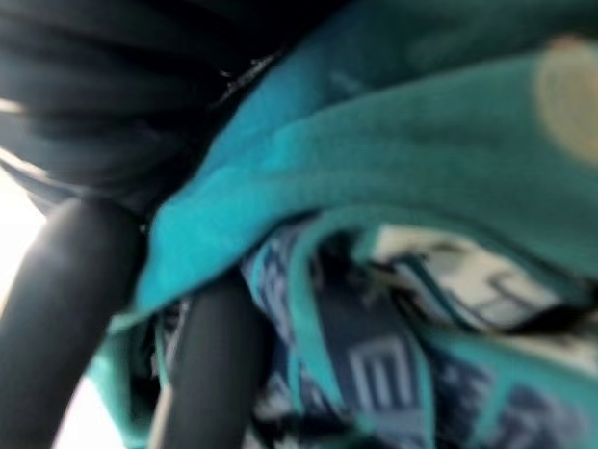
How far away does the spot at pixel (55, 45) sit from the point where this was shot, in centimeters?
about 7.3 cm
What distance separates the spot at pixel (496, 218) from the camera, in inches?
about 2.5 in
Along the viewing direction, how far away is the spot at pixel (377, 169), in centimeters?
about 6.8 cm
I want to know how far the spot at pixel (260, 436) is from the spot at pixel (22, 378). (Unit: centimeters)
about 5.7 cm
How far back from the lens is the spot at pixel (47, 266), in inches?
about 2.6 in
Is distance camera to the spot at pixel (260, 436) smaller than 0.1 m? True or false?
true
